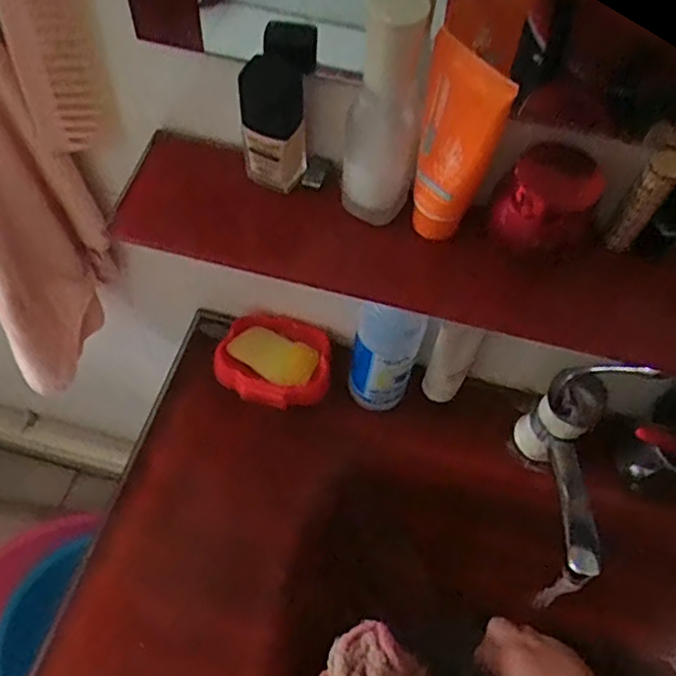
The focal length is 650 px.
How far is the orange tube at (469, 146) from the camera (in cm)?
40.4
